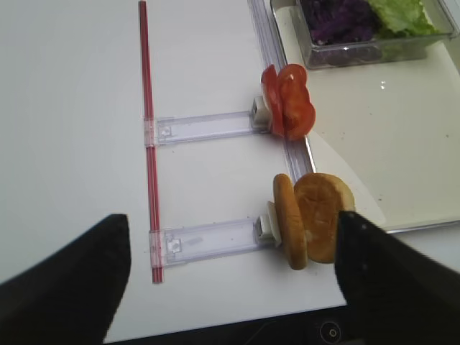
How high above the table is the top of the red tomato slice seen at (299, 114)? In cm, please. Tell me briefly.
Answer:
Its top is 5.5 cm up.
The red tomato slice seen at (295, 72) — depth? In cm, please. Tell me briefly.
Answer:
I'd say 40.9 cm.
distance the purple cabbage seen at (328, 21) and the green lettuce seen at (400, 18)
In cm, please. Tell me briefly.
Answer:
Roughly 9.6 cm.
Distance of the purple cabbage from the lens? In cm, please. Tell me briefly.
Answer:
Maybe 47.9 cm.
